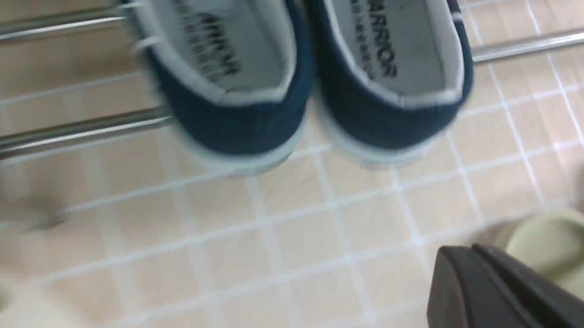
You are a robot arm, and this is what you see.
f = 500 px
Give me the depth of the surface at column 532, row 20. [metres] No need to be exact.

0.39 metres

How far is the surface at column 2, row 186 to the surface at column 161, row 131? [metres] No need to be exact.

0.11 metres

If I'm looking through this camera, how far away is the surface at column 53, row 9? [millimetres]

347 millimetres

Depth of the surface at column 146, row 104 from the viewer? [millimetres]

339 millimetres

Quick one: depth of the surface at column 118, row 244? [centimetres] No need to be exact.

32 centimetres

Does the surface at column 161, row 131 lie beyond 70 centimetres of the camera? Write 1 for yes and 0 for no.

0

